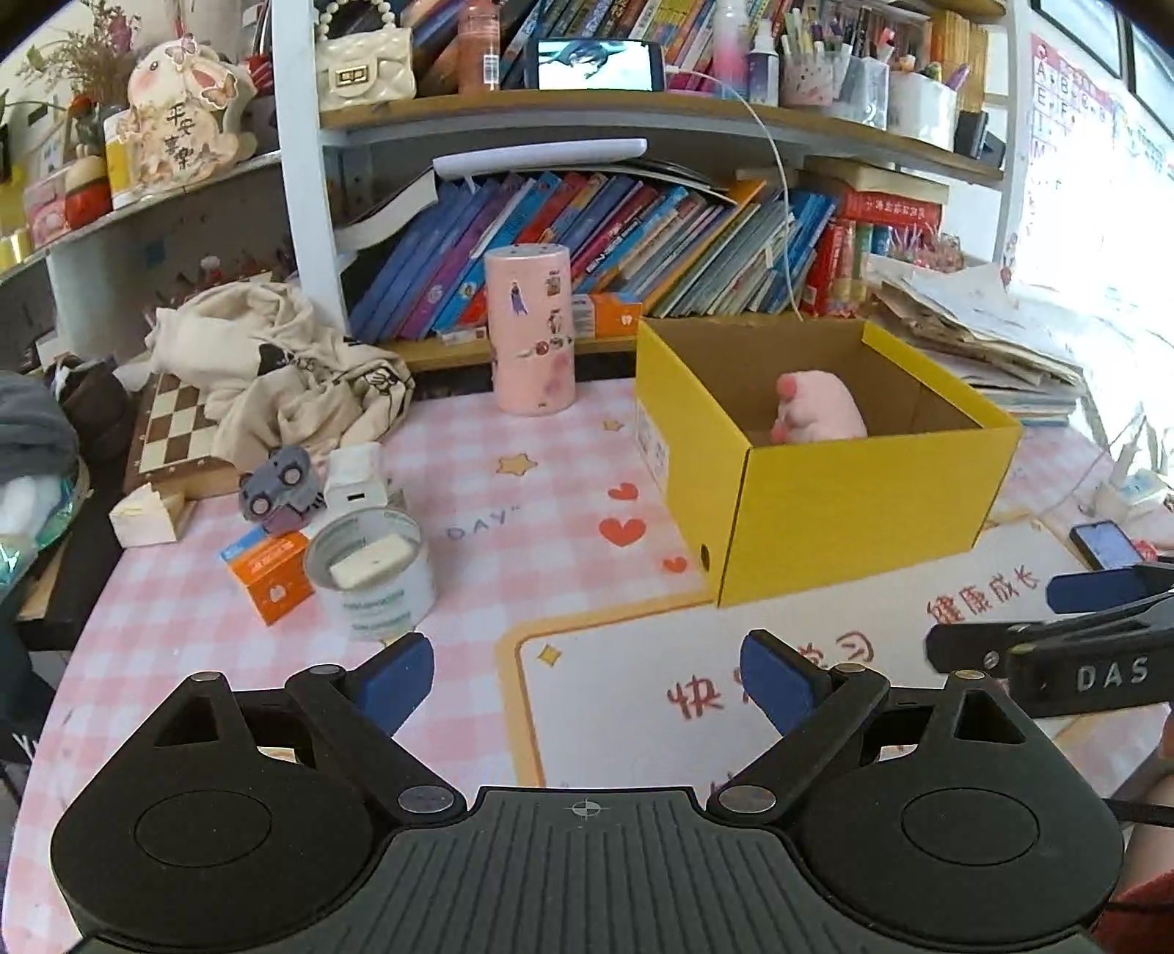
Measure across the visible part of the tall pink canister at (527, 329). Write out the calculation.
Physical size ≈ 8.5 cm
Edges: (488, 333), (574, 326)
Size in pixels = √((574 - 488)² + (333 - 326)²) = 86 px
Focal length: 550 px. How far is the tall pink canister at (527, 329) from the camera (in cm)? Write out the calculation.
Distance from the camera = focal length × physical size / size in pixels = 550 × 8.5 / 86 = 54.4 cm
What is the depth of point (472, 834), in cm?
5.3
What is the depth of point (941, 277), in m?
0.64
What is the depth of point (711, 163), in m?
0.67
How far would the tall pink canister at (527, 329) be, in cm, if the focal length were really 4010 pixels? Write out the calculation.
Distance from the camera = focal length × physical size / size in pixels = 4010 × 8.5 / 86 = 396.3 cm
